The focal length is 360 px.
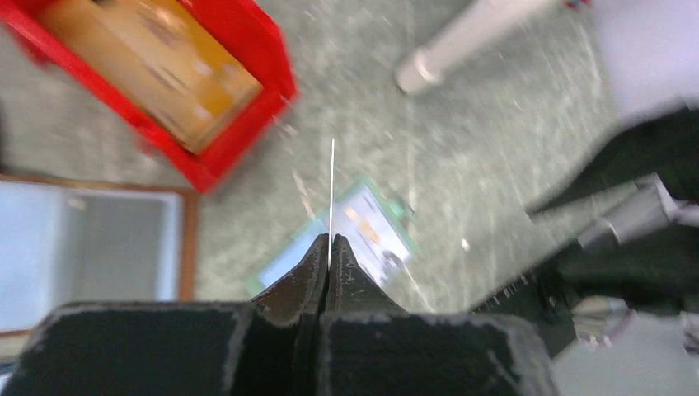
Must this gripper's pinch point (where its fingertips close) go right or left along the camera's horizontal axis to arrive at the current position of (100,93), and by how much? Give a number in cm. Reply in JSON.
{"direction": "left", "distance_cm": 13.6}

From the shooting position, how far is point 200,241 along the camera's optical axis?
0.960ft

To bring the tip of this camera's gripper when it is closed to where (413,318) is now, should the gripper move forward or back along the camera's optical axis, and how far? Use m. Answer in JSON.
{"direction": "back", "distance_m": 0.116}

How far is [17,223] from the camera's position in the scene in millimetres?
230

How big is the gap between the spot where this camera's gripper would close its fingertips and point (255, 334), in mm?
111

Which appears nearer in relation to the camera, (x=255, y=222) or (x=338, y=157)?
(x=255, y=222)

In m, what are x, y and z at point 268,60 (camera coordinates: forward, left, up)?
(0.280, 0.063, 0.110)

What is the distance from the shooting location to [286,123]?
0.334m

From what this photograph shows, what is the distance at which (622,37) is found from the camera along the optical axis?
0.621 meters

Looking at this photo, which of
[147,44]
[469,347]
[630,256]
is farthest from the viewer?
[147,44]

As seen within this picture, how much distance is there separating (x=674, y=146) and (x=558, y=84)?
431mm

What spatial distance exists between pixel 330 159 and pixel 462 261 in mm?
203

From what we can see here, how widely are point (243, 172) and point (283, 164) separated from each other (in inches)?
1.46

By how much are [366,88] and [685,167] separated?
0.274 metres

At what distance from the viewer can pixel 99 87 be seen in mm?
202

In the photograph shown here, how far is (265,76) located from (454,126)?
0.239 metres

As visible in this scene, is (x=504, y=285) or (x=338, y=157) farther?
(x=504, y=285)

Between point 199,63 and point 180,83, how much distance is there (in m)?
0.024

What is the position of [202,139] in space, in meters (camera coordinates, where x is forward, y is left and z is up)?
(0.280, 0.115, 0.048)

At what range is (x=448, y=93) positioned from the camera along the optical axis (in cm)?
43.2

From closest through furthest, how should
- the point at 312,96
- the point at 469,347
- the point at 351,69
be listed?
the point at 469,347 < the point at 312,96 < the point at 351,69

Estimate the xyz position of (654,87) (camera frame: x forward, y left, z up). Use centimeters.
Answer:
(60.8, -52.8, 19.4)

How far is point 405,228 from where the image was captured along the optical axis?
0.387m

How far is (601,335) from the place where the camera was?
0.527 m

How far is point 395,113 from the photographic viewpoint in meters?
0.392

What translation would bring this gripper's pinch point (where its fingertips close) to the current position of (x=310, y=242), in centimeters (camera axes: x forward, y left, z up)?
(18.3, 3.0, -2.2)

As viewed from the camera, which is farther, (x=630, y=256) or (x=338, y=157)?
(x=338, y=157)
